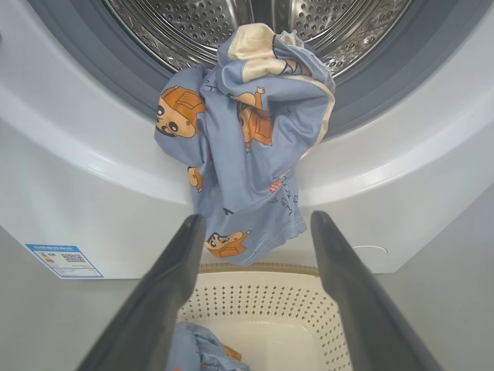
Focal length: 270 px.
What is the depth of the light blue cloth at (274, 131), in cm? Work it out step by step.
Actual size ≈ 13.6 cm
Endpoints: (188, 172), (333, 104)
Size in pixels = sqrt((333 - 188)^2 + (172 - 104)^2) = 160 px
Distance = focal length * actual size / size in pixels = 270 * 13.6 / 160 = 22.9 cm
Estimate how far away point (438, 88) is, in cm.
22.8
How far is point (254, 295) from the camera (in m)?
0.392
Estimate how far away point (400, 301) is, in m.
0.473
